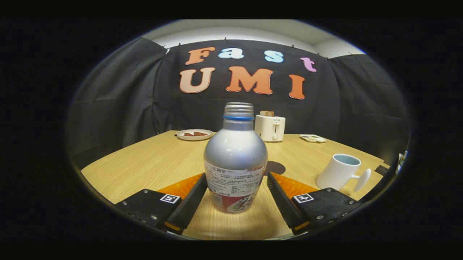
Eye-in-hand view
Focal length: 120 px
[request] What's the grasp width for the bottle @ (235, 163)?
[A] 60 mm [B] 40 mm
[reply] A
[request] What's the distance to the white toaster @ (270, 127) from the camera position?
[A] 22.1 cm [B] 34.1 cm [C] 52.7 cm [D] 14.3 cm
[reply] C
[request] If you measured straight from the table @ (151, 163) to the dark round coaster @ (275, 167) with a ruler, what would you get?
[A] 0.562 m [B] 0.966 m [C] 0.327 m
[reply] C
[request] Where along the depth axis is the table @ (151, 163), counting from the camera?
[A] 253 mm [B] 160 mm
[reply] A
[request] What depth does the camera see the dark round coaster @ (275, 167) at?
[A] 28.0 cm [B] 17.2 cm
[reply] A
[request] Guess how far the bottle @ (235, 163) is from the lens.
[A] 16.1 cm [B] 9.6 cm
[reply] B
